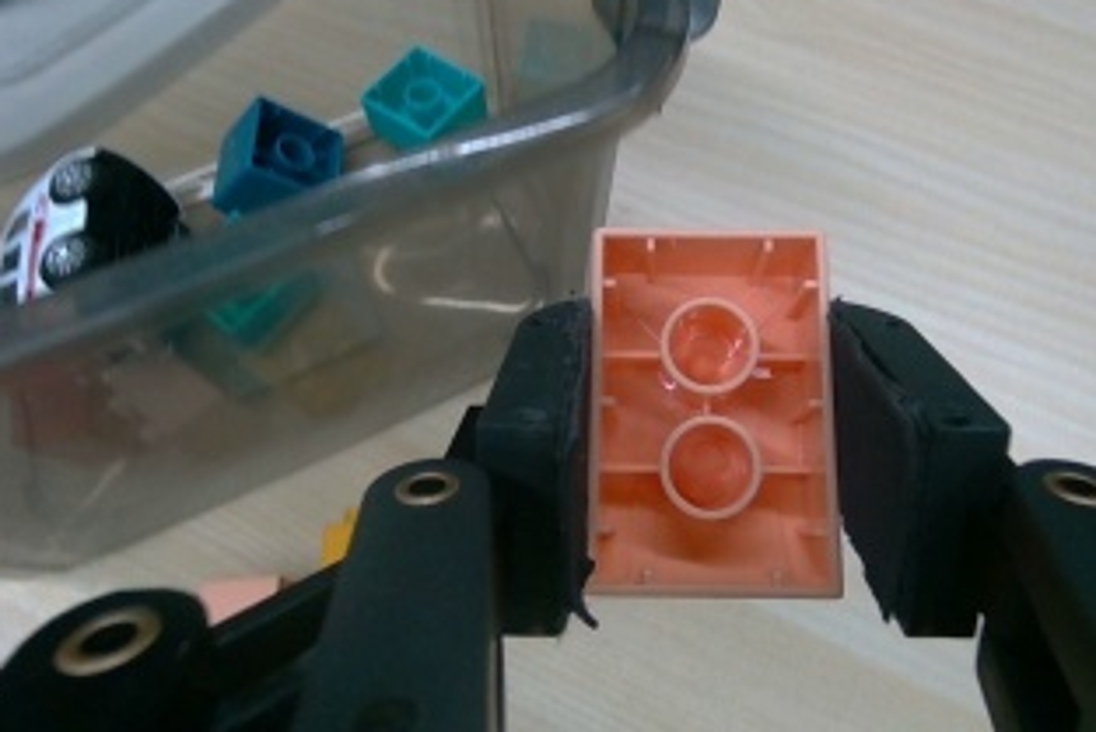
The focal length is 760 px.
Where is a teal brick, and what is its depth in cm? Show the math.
Position in the image: (425, 96)
Opposite edges: (367, 120), (472, 72)
Size in the image = √((472 − 367)² + (120 − 72)²) = 115 px
Actual size ≈ 4.1 cm
Depth = focal length × actual size ÷ size in the image = 760 × 4.1 ÷ 115 = 27.1 cm
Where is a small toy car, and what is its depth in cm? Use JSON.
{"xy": [75, 215], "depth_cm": 22.1}
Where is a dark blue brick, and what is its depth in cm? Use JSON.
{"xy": [278, 155], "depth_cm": 25.9}
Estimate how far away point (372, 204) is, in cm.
12.9
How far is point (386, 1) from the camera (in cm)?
33.4
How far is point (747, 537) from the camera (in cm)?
9.2
